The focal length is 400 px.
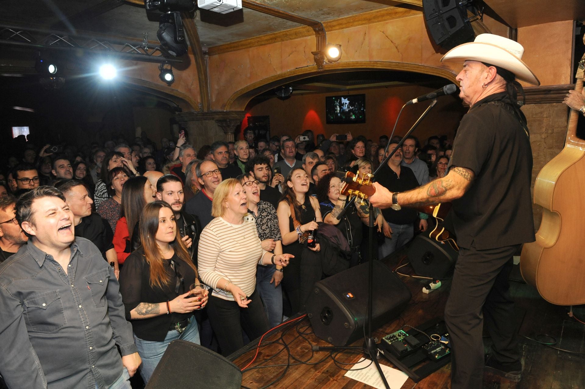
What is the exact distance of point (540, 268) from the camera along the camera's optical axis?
2.50 m

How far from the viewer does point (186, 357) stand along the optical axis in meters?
1.81

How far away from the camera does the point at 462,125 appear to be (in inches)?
73.4

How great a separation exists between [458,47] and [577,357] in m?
1.99

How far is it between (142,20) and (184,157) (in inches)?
81.6

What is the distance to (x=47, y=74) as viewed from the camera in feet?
19.9

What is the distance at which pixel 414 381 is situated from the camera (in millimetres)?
2189

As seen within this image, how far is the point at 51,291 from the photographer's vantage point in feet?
5.47

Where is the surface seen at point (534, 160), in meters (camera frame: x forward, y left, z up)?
(4.28, -2.61, 0.36)

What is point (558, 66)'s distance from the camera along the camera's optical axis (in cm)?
400

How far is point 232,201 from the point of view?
8.76 feet

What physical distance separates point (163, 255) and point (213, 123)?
212 inches

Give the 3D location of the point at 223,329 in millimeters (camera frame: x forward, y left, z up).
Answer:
(2660, 464, -905)

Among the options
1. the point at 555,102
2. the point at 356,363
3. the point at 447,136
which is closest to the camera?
the point at 356,363

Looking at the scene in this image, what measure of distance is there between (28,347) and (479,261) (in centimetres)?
200

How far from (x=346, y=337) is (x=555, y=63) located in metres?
3.58

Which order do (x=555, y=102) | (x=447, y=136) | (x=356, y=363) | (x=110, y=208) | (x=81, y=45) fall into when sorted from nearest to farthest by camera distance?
(x=356, y=363) → (x=110, y=208) → (x=555, y=102) → (x=81, y=45) → (x=447, y=136)

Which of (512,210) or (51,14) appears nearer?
(512,210)

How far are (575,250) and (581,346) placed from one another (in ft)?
2.00

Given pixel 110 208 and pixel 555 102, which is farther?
pixel 555 102

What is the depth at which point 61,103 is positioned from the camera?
13.2m

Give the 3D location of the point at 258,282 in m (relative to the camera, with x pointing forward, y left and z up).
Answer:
(3.16, 0.27, -0.70)

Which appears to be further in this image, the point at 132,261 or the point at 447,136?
the point at 447,136
